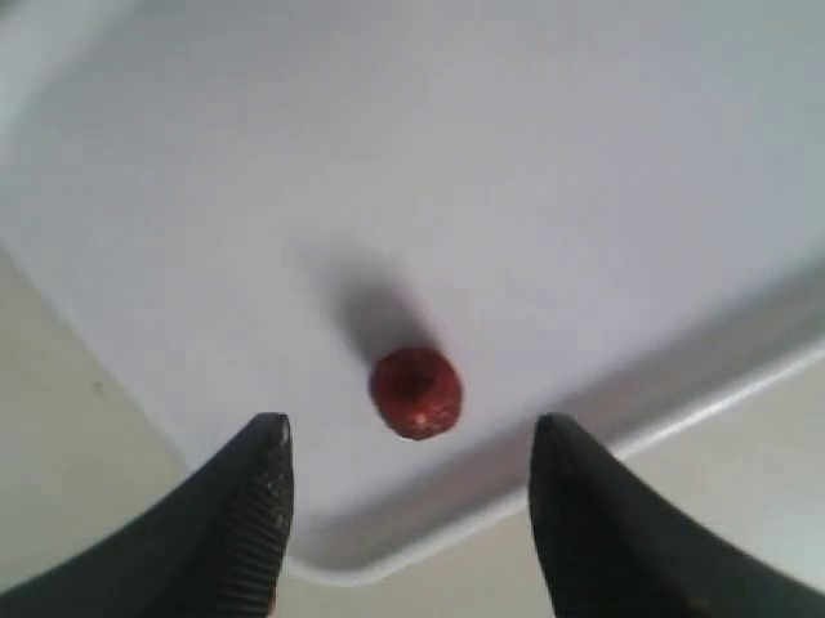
To tow the white tray near <259, 193> toward the nearer side edge of the picture, do you pull it left?

yes

Stitching this image onto the right end of a panorama, would the white tray near <259, 193> sit nearer the stitch line than the far edge?

yes

